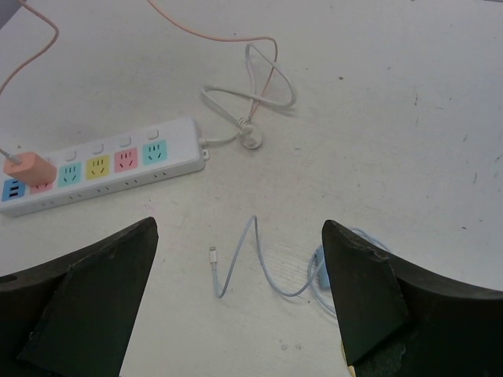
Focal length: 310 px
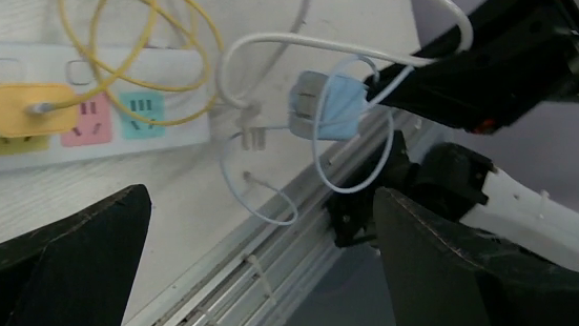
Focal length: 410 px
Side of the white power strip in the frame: left.
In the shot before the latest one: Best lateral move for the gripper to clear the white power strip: right.
